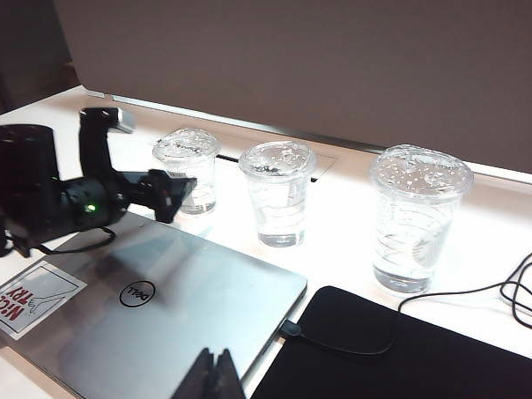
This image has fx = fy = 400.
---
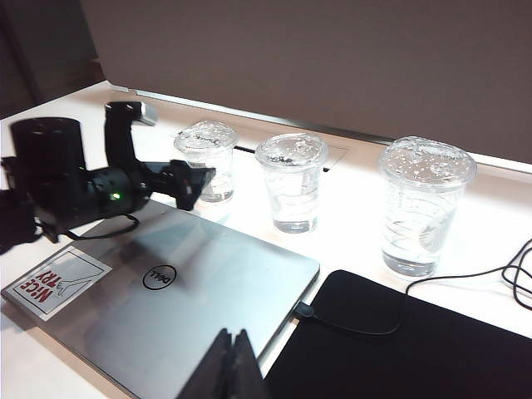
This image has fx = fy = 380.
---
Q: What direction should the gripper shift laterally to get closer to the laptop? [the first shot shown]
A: left
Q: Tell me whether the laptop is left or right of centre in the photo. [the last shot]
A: left
